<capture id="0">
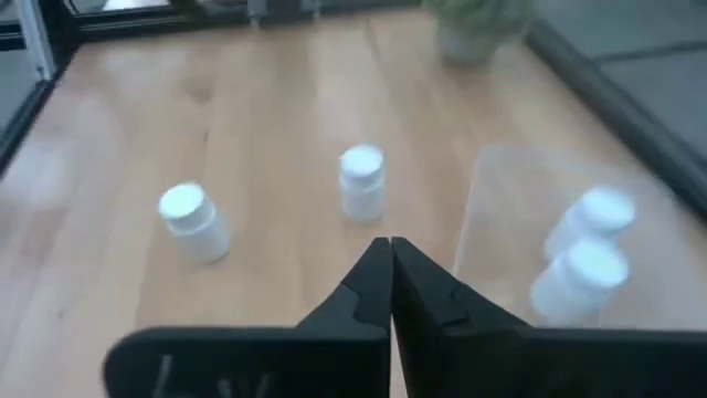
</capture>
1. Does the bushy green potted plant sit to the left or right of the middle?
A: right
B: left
A
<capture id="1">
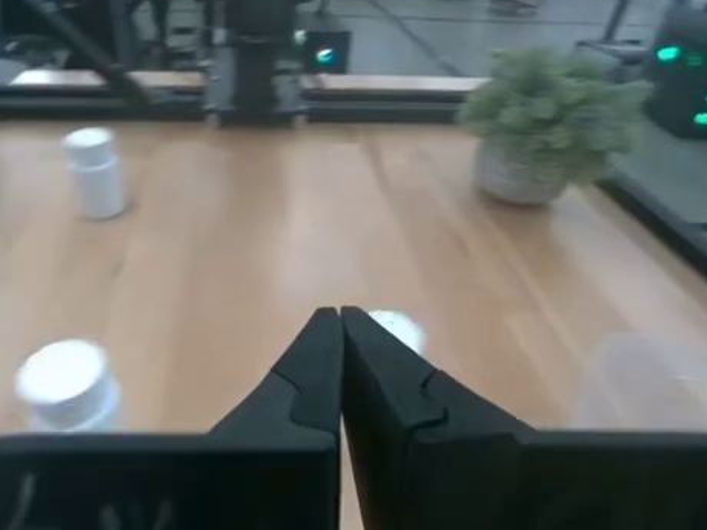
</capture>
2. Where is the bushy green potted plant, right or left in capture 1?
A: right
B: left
A
